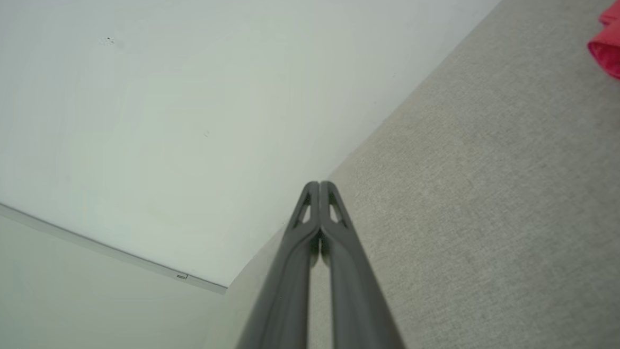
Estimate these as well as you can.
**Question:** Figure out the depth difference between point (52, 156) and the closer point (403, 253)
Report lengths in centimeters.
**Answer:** By about 51.8 centimetres.

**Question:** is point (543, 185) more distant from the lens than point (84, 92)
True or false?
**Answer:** False.

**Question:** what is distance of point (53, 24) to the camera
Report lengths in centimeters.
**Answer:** Close to 55.2 centimetres.

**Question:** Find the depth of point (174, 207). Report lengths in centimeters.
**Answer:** Depth: 83.2 centimetres.

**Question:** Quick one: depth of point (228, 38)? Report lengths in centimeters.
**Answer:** About 54.3 centimetres.

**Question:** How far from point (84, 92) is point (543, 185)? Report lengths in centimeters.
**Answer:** About 88.5 centimetres, straight-line.

